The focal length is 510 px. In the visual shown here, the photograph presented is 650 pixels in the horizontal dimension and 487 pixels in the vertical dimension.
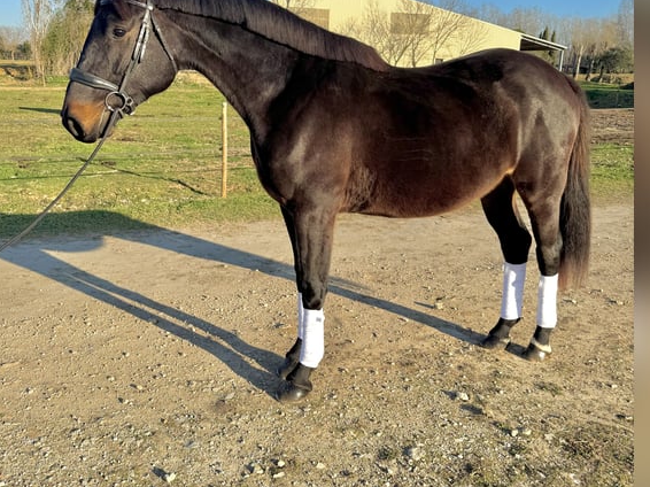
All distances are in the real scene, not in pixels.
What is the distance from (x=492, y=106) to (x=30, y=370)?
333cm

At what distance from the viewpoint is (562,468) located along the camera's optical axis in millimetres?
2475

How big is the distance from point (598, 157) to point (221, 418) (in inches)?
444

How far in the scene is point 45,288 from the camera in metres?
4.47

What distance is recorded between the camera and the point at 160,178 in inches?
348

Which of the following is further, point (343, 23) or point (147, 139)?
point (343, 23)

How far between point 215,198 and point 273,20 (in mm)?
5206

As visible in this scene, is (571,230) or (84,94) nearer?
(84,94)

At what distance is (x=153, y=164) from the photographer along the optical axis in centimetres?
988

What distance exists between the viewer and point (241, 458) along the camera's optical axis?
8.18 feet

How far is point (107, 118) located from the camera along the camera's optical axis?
2.58 meters

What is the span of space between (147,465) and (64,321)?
1947mm

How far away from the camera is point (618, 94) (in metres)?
23.3

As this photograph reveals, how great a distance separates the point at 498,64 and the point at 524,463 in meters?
2.34

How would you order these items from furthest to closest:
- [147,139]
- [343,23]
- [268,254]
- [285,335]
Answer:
[343,23] > [147,139] > [268,254] > [285,335]

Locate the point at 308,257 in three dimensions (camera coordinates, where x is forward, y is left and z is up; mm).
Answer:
(2977, 99, -79)

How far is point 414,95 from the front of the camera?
3.01 meters

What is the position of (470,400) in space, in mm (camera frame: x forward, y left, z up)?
(3026, -827, -891)

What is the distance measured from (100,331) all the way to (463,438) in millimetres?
2625

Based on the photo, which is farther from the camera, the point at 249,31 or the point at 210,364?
the point at 210,364

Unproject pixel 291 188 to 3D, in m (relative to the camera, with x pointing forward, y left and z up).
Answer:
(2.85, 0.19, 0.31)

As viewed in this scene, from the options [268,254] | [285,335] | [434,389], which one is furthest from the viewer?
[268,254]

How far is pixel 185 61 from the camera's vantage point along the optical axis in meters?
2.77
